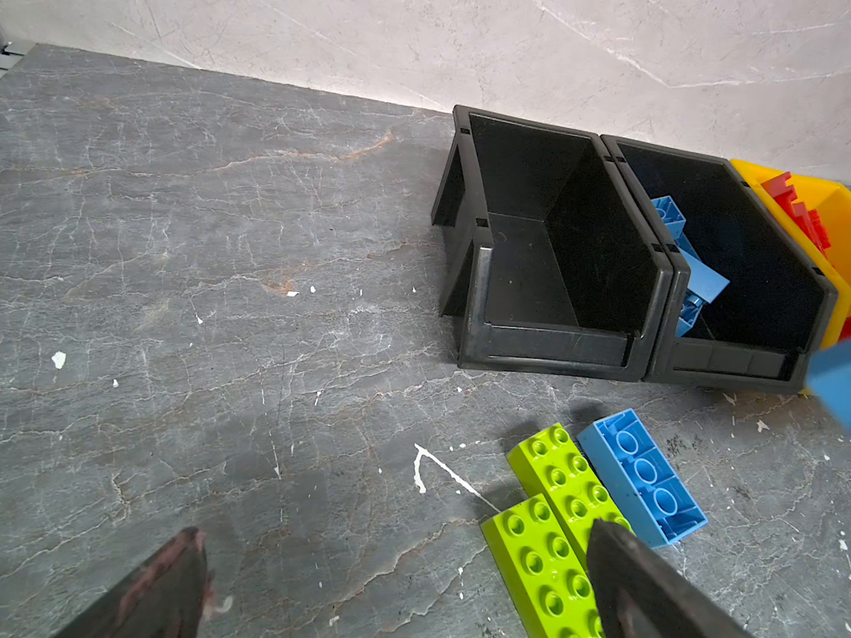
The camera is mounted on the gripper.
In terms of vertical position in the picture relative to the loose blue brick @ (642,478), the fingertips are further down.
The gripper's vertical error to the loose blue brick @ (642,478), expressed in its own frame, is 7.6 cm down.
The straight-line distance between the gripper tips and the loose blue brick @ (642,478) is 18.1 cm.
